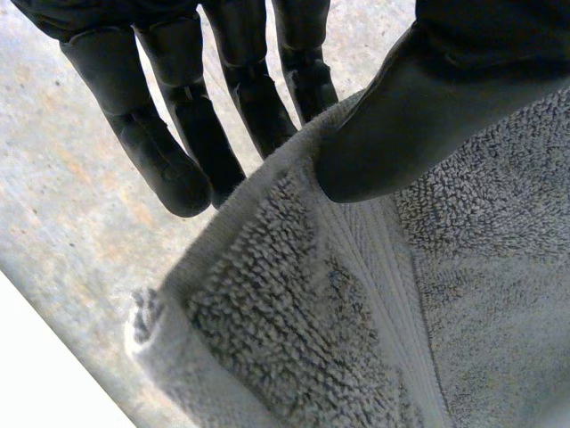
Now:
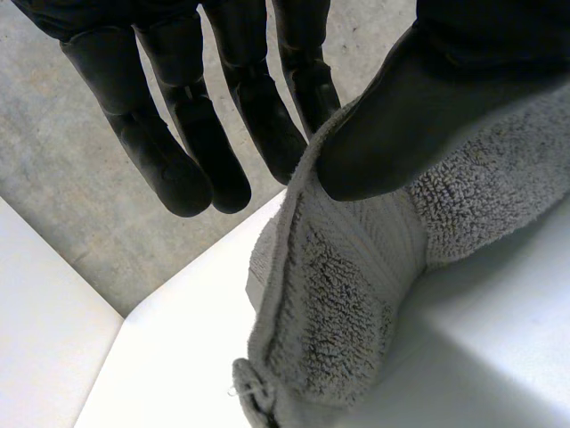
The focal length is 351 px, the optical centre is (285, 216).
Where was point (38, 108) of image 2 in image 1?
[112, 275]
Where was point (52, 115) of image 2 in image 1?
[123, 280]
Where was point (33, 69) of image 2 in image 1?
[111, 244]
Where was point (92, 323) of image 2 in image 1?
out of view
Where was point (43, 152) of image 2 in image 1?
[112, 313]
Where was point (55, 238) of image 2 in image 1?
[116, 391]
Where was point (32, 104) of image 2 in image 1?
[107, 273]
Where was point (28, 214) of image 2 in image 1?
[94, 369]
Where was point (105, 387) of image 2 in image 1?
out of view
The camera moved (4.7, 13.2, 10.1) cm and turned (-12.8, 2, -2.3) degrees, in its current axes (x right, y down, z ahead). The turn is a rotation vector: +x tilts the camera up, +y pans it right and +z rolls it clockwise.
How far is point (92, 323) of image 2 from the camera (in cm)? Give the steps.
Match in image 1: out of view, so can't triangulate
Depth by eye: about 57.3 cm
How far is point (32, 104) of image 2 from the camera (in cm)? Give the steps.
Match in image 1: (107, 273)
Lens distortion: small
Corrected for the turn = (107, 273) rotated by (12.8, -2, 2.3) degrees = (92, 187)
Disparity in y = 187 - 104 = 83 px
Pixels from centre = 187 - 216 = -29 px
Depth = (focal length * move down - pixels from centre * move ahead) / disparity = (351 * 13.2 - (-29) * 10.1) / 83 = (4633.2 - (-292.9)) / 83 = 4926.1 / 83 = 59.4 cm
